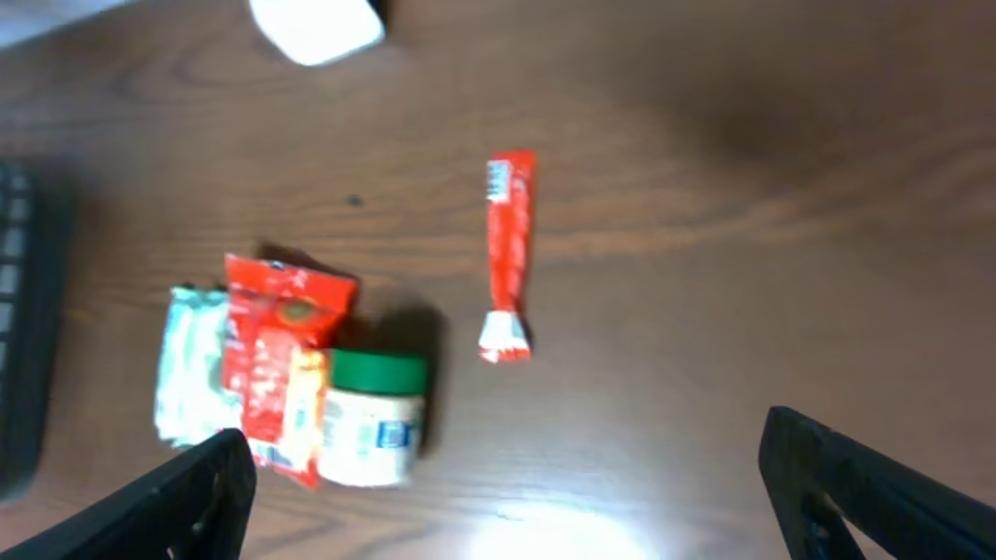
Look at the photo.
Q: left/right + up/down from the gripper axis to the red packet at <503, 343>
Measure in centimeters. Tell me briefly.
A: The gripper should go 0.6 centimeters right and 11.9 centimeters down.
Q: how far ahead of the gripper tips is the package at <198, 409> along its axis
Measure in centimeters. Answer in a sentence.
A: Moving straight along its axis, the tool tip reaches the level of the package at <198, 409> after 25.1 centimeters.
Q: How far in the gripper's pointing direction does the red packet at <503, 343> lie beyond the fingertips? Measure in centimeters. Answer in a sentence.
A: Moving straight along its axis, the tool tip reaches the level of the red packet at <503, 343> after 23.3 centimeters.
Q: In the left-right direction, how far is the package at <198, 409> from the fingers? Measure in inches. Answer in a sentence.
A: The sideways correction needed to align the end effector with the package at <198, 409> is 9.5 inches left.
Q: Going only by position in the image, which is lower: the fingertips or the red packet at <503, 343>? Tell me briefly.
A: In the image, the fingertips appear lower than the red packet at <503, 343>.
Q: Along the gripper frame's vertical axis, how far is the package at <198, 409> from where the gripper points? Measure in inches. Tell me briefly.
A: It's 7.7 inches down.
